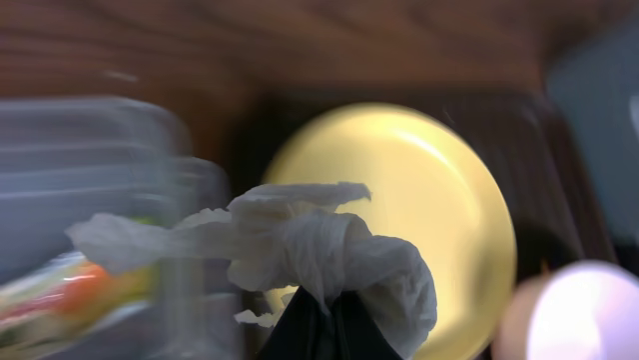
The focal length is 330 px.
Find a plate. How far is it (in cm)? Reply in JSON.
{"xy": [373, 144], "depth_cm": 25.4}
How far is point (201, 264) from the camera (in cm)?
20.5
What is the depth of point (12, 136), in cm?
21.0
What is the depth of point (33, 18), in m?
0.236
